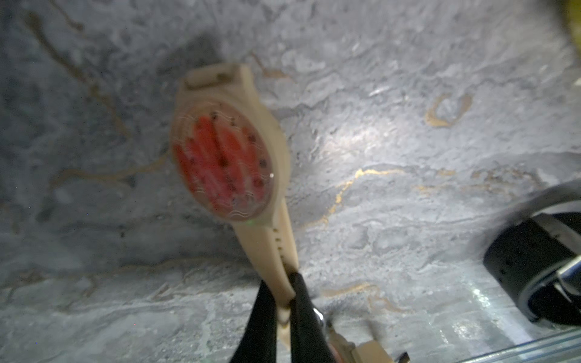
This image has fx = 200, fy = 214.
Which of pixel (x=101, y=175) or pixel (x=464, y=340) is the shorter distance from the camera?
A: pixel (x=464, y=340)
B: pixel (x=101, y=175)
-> B
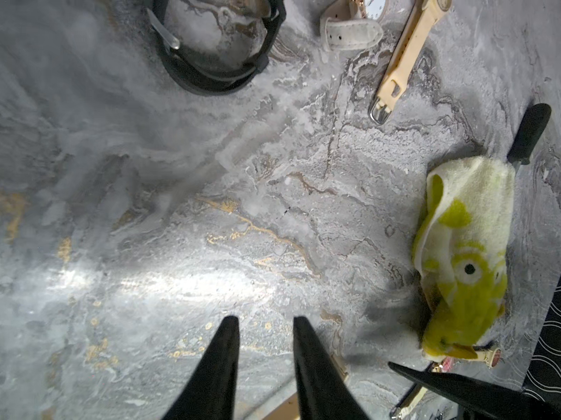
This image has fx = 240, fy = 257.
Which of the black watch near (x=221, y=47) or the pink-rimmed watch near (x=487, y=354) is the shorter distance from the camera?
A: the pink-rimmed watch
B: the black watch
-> B
